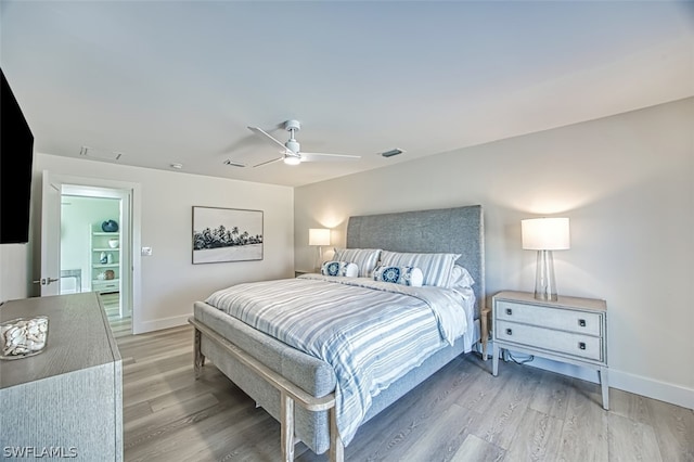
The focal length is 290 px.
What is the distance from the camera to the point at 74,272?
6699 mm

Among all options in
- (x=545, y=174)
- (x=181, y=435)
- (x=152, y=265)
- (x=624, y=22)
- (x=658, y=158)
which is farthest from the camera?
(x=152, y=265)

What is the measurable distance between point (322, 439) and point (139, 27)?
7.83 ft

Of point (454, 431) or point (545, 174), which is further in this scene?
point (545, 174)

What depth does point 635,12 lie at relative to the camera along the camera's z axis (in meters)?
1.44

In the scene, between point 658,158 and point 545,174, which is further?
point 545,174

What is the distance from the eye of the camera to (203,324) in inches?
111

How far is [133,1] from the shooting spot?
1320 mm

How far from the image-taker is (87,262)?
6934 mm

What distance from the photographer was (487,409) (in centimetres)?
233

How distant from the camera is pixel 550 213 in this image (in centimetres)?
299

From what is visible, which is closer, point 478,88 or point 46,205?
point 478,88

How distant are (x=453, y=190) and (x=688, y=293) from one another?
2191mm

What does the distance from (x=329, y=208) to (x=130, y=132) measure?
311cm

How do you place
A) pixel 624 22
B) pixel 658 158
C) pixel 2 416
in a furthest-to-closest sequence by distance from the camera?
pixel 658 158
pixel 624 22
pixel 2 416

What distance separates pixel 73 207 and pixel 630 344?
1002 centimetres

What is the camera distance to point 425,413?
2.29 m

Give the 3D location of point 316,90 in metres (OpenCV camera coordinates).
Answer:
(-0.23, -1.02, 2.12)

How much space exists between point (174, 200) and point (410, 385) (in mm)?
4327

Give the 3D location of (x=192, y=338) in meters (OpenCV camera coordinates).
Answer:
(-2.13, 1.48, 4.01)

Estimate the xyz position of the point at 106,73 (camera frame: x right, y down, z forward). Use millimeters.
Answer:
(-1540, -1012, 1869)

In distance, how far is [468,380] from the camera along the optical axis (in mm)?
2818

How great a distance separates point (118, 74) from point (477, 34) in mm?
2201
